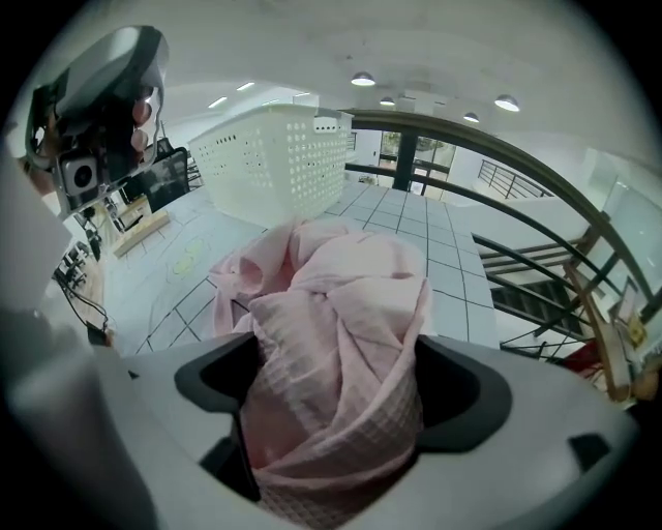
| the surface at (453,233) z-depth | 31.3 centimetres. |
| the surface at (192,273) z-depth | 22.4 centimetres. |
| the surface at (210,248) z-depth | 27.2 centimetres. |
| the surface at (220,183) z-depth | 28.5 centimetres. |
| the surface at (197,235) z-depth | 31.0 centimetres. |
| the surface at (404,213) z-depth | 36.8 centimetres. |
